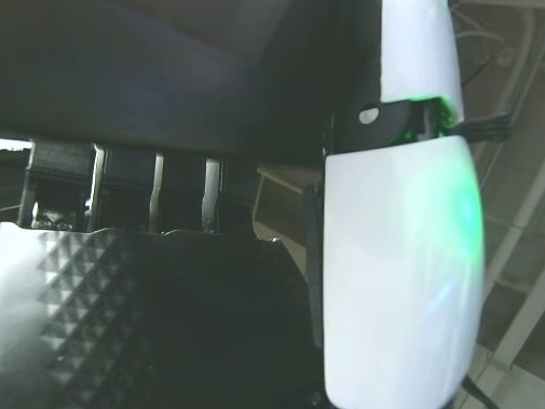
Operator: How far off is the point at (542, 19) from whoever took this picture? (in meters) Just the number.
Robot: 1.76
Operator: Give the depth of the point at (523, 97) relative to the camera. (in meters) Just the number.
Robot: 1.94
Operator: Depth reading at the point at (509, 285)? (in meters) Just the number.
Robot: 2.20
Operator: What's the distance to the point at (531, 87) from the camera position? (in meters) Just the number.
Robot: 1.91
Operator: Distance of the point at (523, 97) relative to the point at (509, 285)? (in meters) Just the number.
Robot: 1.09
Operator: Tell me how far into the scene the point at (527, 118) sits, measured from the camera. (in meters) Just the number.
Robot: 1.97
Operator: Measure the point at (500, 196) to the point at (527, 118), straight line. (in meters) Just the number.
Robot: 0.45
